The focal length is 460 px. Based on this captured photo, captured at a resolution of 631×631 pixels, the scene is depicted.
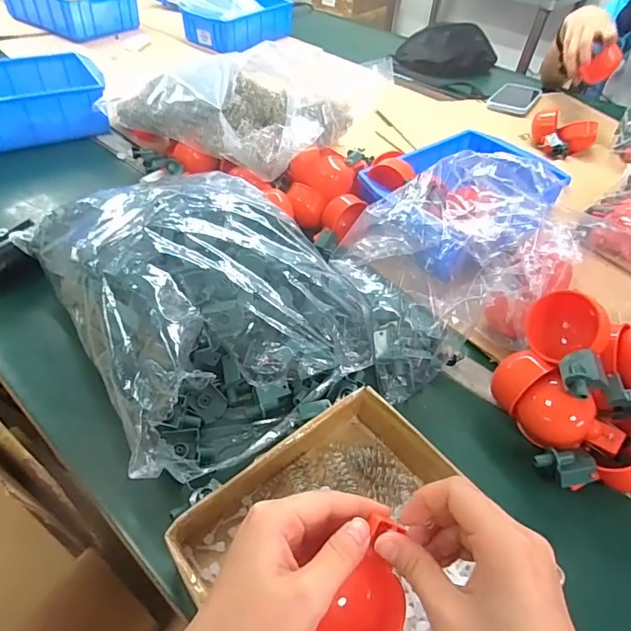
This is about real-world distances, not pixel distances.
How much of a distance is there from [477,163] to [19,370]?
0.474m

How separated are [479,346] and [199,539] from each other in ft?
1.103

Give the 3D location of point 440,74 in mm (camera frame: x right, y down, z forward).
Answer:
(290, -561, 1077)

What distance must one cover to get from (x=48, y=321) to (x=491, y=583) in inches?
18.37

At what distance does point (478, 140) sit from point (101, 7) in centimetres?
96.4

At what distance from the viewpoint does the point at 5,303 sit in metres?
0.497

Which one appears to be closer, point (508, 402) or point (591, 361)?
point (591, 361)

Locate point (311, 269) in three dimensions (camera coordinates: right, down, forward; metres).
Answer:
(-0.004, -0.045, 0.452)

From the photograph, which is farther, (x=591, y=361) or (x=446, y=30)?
(x=446, y=30)

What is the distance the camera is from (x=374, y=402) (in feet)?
1.270

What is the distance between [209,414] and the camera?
0.415m

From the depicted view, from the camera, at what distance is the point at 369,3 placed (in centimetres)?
223.4

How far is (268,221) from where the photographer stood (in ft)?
1.536

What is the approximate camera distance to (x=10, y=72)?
0.779 meters

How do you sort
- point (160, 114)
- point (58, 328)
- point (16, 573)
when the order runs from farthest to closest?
point (160, 114) → point (16, 573) → point (58, 328)

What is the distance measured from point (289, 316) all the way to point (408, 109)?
2.258ft

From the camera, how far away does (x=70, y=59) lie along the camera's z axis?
0.813 m

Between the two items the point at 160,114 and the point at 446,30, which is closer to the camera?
the point at 160,114

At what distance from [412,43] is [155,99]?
0.708 meters

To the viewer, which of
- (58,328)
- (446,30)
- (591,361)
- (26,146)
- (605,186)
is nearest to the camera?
(591,361)

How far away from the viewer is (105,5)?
43.19 inches

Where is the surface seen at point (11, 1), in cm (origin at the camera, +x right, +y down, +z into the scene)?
(-74.3, -76.8, 113.2)

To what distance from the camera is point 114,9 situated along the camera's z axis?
111.3 centimetres
